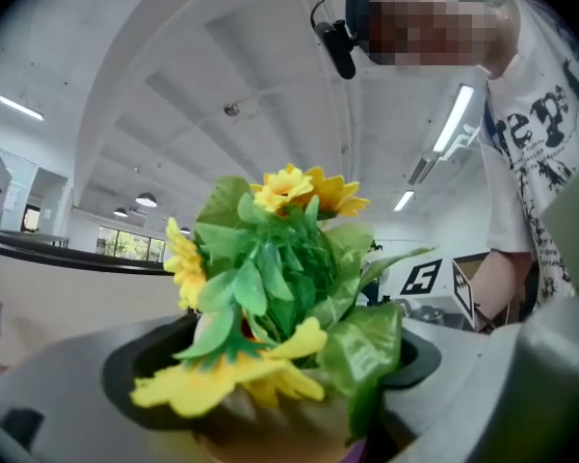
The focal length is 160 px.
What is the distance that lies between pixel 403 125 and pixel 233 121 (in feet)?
10.001

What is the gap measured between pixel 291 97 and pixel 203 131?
1.867 meters

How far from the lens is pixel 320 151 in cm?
322.5

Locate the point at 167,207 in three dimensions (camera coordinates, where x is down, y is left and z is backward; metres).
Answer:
(-0.994, 4.637, -5.014)

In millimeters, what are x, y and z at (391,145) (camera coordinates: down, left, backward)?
(-1701, -2014, -2611)

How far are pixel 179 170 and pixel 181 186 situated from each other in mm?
756

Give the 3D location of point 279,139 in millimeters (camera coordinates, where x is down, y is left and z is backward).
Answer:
(-1871, 193, -2933)

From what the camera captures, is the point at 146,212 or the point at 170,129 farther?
the point at 146,212

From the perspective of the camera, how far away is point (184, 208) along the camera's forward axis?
17.451 ft

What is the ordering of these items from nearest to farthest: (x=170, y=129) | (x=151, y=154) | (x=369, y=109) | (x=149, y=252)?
(x=369, y=109)
(x=170, y=129)
(x=151, y=154)
(x=149, y=252)

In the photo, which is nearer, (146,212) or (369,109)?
(369,109)

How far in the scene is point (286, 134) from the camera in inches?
112.84

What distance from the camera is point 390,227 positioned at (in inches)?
198.77

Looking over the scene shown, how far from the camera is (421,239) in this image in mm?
4392

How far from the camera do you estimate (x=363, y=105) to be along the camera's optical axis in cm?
193.7

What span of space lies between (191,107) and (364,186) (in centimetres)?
446.6

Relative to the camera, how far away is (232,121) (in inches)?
100.17

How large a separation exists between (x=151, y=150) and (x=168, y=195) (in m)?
2.103

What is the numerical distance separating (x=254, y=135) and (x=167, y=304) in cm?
334.4

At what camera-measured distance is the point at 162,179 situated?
12.066 feet

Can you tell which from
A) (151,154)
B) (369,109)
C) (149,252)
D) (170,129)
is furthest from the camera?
(149,252)

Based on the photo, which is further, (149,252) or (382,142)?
(149,252)

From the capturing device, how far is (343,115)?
2085 mm
